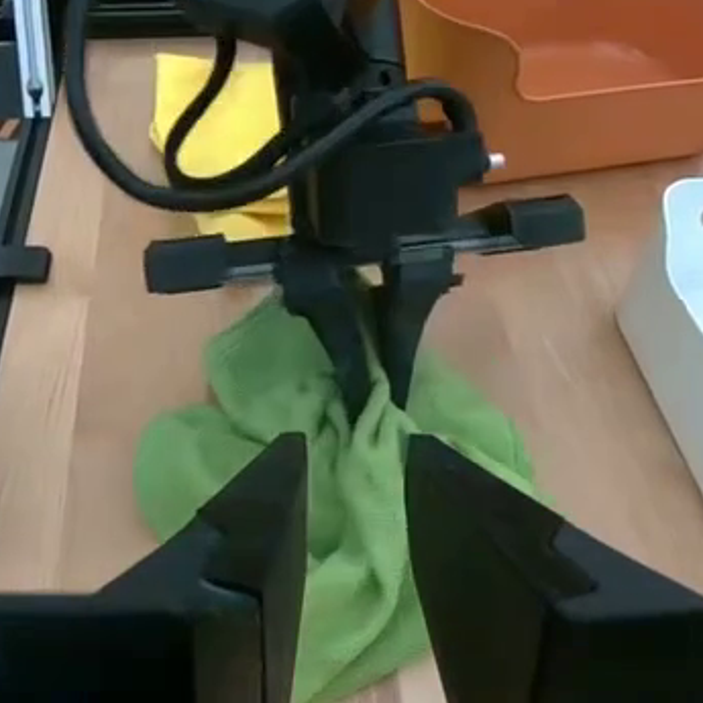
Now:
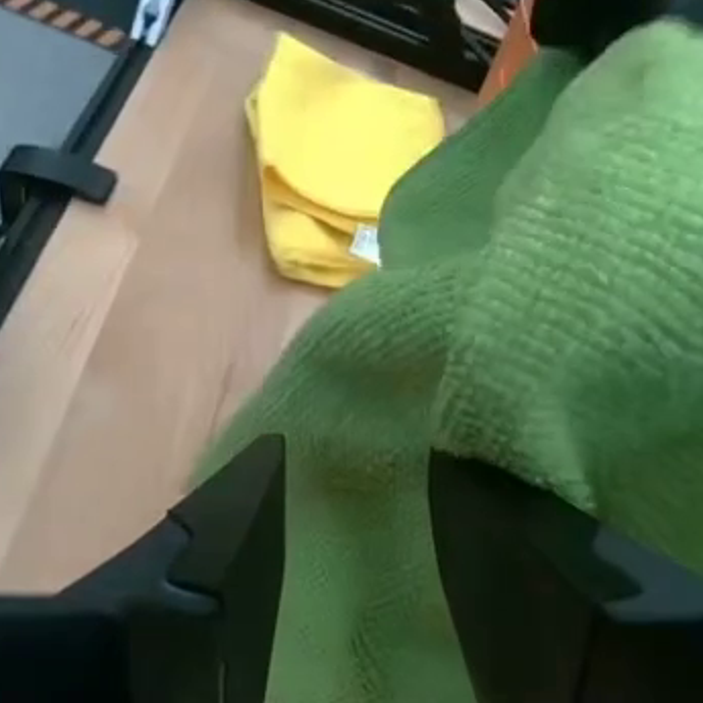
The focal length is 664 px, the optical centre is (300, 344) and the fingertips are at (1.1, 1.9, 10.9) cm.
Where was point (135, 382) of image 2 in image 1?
[123, 430]
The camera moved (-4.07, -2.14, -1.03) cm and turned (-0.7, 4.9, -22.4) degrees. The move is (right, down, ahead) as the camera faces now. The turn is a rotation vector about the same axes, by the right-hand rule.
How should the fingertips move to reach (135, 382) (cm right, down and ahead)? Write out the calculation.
Same point in image 1: (123, 430)
Lens distortion: small
With the camera's turn undone = (123, 430) rotated by (0.7, -4.9, 22.4) degrees = (44, 337)
Parallax in x = 44 - 135 = -91 px
Pixels from centre = 44 - 300 = -256 px
Depth = (focal length * move right - pixels from centre * move ahead) / parallax = (664 * (-4.07) - (-256) * (-1.03)) / (-91) = (-2702.48 - 263.68) / (-91) = -2966.16 / (-91) = 32.6 cm
Right of the camera = (x - centre x) * depth / focal length = (135 - 300) * 32.6 / 664 = -8.1 cm
Down from the camera = (y - centre y) * depth / focal length = (382 - 344) * 32.6 / 664 = 1.9 cm
From the fingertips = (right, down, depth) - fingertips = (-8.1, 1.9, 32.6) - (1.1, 1.9, 10.9) = (-9.2, 0.0, 21.7) cm
Would closing now pinch that exact spot? no
